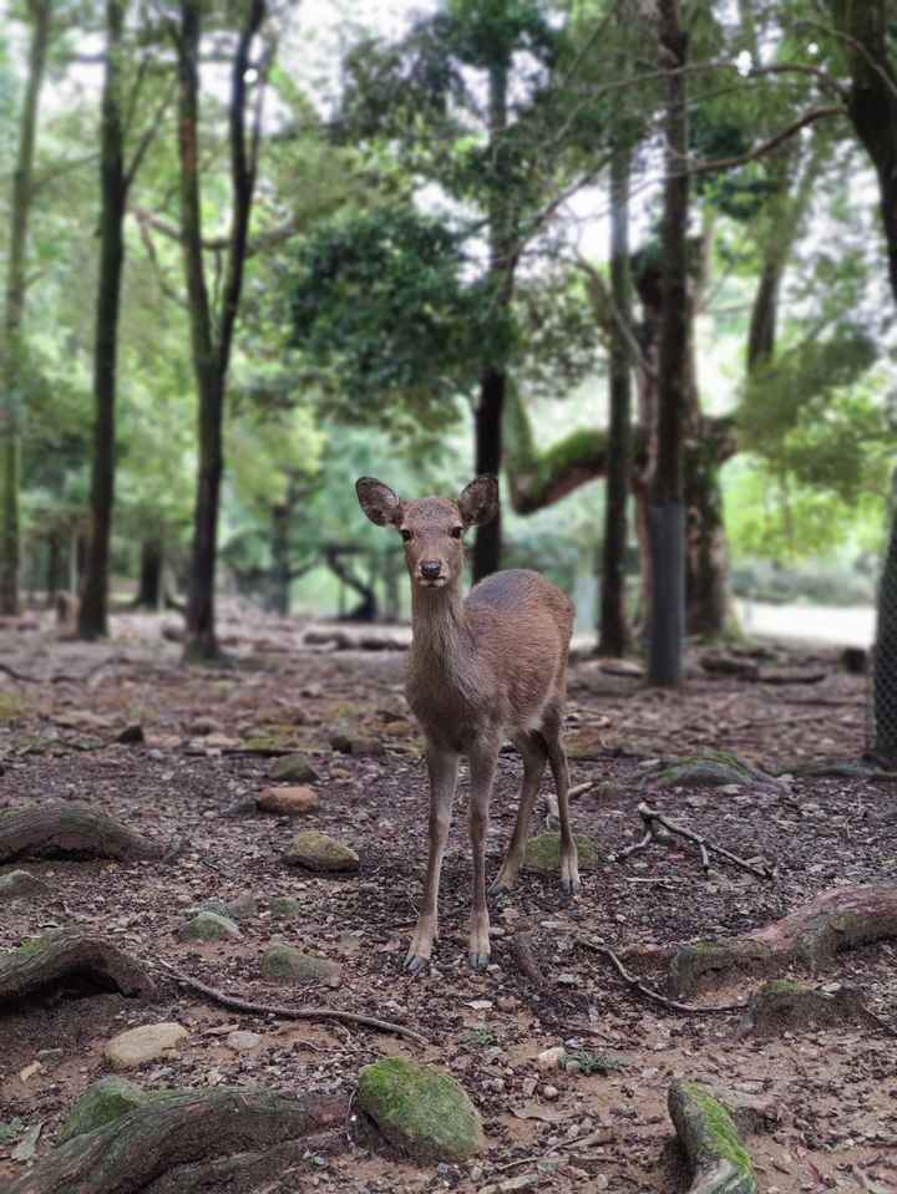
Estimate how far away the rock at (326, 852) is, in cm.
481.6
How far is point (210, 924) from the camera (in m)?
4.094
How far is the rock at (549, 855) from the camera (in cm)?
494.9
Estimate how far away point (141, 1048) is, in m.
3.330
